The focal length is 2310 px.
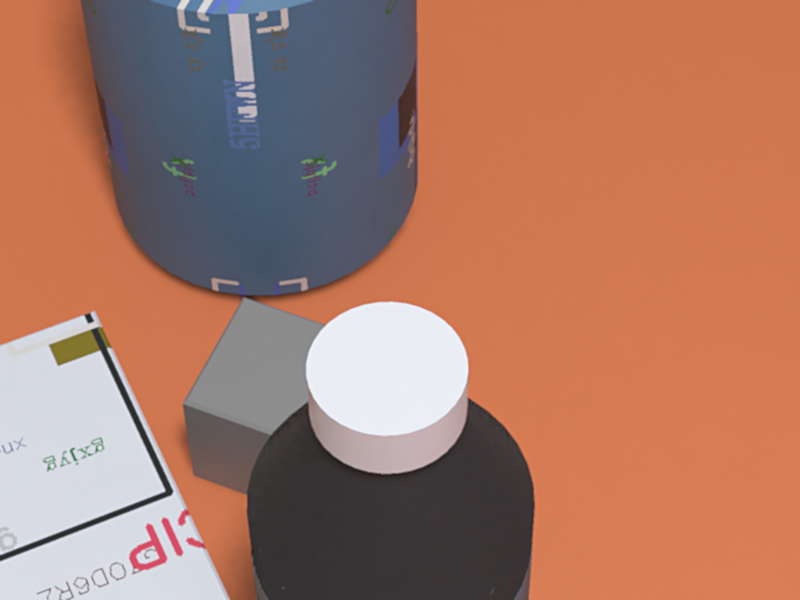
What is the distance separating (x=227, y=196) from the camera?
1.928 feet

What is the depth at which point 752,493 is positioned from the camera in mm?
590

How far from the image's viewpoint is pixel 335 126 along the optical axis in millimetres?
575

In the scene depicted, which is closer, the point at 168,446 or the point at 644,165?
the point at 168,446

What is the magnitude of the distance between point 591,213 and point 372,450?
0.233 meters

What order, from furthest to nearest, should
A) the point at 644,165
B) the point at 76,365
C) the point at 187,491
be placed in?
the point at 644,165, the point at 187,491, the point at 76,365

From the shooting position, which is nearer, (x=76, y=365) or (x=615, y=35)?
(x=76, y=365)

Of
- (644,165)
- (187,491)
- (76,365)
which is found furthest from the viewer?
(644,165)

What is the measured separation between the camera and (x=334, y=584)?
447 millimetres

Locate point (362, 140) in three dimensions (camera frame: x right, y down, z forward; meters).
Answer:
(-0.009, -0.040, 0.586)

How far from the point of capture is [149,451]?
0.534m

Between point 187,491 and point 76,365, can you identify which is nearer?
point 76,365

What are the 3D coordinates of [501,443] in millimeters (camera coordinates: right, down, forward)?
(20, 29, 460)

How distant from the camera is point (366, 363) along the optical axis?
429mm

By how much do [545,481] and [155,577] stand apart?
12.2 centimetres

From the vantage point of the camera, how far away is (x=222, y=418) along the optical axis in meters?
0.564

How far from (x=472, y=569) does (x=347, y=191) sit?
171 mm

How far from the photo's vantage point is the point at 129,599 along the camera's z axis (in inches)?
20.11

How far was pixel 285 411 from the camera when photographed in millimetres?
564

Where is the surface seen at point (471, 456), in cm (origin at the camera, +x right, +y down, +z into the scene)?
(1.4, 3.0, 44.4)

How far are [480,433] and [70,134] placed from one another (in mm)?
251

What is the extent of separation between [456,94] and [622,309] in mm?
89
